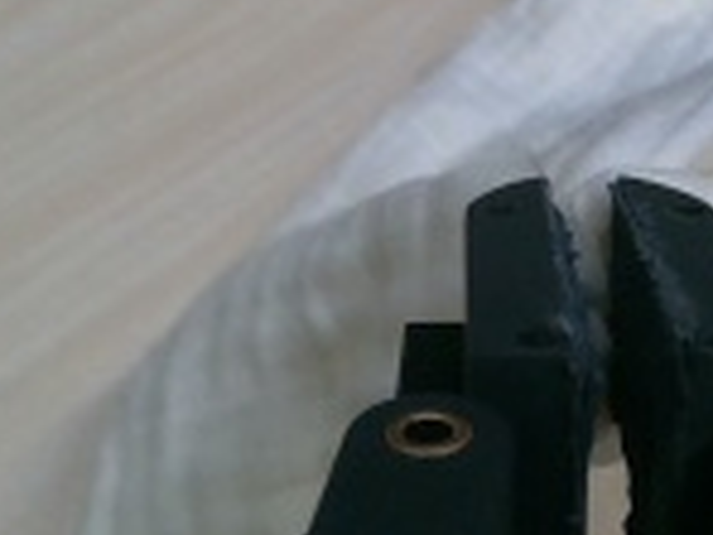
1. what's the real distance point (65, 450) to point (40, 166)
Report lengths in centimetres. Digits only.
6.6
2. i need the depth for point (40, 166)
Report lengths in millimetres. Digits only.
230
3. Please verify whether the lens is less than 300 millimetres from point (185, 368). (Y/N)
Y
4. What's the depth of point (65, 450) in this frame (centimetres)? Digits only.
19.5
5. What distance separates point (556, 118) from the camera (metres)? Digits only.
0.228
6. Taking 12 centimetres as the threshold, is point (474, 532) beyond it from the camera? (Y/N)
N
